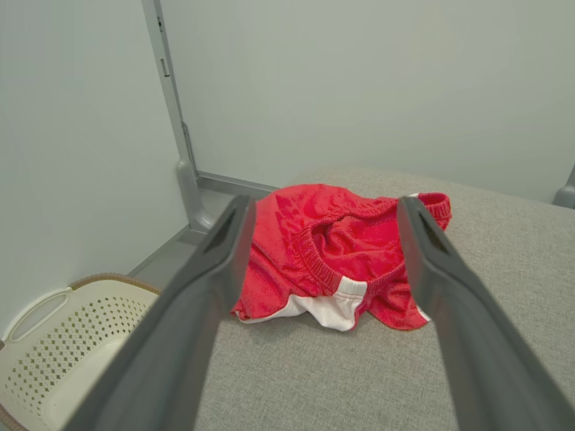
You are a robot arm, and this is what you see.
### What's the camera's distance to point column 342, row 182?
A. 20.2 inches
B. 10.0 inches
A

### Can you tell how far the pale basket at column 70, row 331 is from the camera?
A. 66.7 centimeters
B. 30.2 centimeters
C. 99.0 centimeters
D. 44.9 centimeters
A

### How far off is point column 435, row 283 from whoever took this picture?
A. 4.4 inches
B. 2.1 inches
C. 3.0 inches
C

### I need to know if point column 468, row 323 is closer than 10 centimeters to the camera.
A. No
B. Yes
B

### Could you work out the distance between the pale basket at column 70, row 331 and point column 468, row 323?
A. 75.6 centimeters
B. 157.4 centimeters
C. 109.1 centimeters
A

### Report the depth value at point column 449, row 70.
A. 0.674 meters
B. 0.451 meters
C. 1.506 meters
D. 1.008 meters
A

